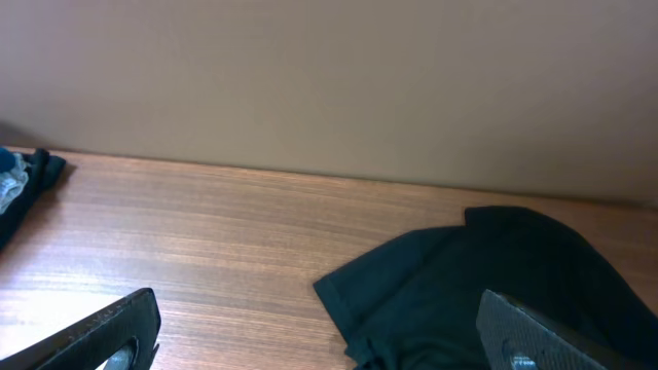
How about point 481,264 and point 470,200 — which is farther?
point 470,200

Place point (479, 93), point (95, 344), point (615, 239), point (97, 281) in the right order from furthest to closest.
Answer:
point (615, 239) > point (97, 281) > point (479, 93) > point (95, 344)

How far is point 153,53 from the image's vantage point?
39.0 centimetres

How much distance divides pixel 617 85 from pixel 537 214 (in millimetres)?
216

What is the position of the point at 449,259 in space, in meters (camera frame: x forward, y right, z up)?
(0.475, 0.177, -0.108)

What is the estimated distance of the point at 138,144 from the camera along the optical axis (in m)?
0.540

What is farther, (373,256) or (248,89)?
(373,256)

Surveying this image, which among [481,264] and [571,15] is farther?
[481,264]

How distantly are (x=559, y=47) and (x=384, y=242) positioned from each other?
1.041 ft

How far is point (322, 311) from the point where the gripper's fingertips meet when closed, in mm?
368

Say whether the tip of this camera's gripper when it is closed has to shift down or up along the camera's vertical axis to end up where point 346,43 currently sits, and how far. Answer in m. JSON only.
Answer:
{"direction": "up", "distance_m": 0.186}

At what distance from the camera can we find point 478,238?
0.494 m

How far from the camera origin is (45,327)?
41.2 centimetres

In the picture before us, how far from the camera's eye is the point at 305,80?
1.324ft

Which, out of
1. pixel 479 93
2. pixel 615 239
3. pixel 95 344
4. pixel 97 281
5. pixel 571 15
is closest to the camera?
pixel 95 344

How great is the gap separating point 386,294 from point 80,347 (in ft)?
1.371

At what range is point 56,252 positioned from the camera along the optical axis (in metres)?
0.468

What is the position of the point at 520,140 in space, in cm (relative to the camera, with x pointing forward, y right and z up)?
(45.7, 26.9, 6.0)

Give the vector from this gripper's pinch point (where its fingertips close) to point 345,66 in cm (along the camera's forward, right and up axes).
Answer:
(28.7, 2.3, 17.0)

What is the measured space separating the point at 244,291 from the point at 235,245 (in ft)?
0.231

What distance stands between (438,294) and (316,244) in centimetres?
18.2

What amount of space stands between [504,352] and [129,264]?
500mm

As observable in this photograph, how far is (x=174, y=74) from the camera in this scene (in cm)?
41.2

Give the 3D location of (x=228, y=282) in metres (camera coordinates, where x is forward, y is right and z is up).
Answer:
(0.455, -0.133, -0.134)

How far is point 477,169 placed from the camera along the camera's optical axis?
518 millimetres

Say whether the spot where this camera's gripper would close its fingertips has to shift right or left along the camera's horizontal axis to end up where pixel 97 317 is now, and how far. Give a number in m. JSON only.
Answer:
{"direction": "left", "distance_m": 0.050}

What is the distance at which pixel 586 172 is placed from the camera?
0.501m
